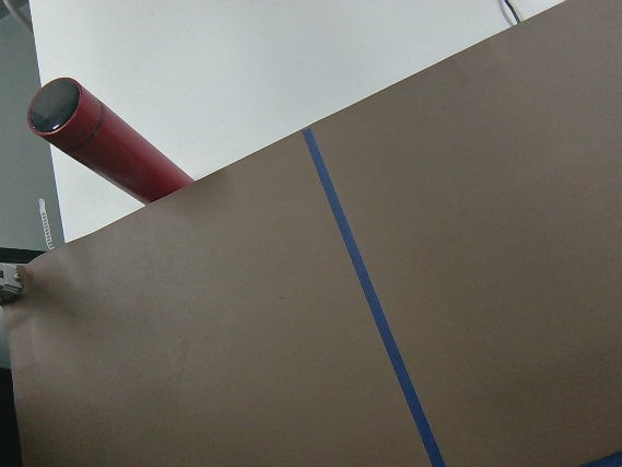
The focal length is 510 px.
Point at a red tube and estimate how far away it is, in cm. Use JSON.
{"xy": [65, 114], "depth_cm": 48.0}
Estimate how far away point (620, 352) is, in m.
0.407
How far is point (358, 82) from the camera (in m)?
0.674
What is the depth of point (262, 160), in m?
0.553
